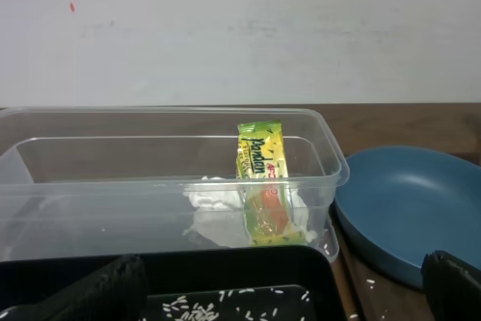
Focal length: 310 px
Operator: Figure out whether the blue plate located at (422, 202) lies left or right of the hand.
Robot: right
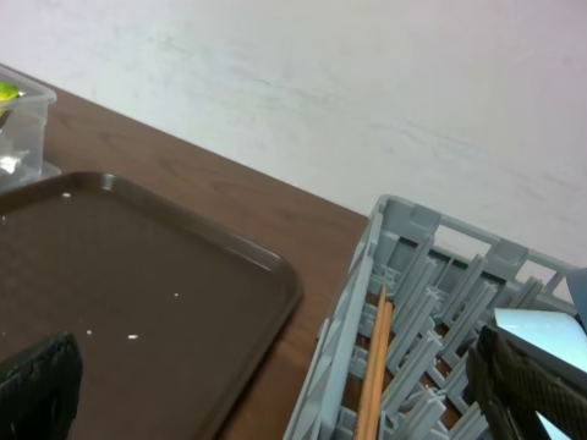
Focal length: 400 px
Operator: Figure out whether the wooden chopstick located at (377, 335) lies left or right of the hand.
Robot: right
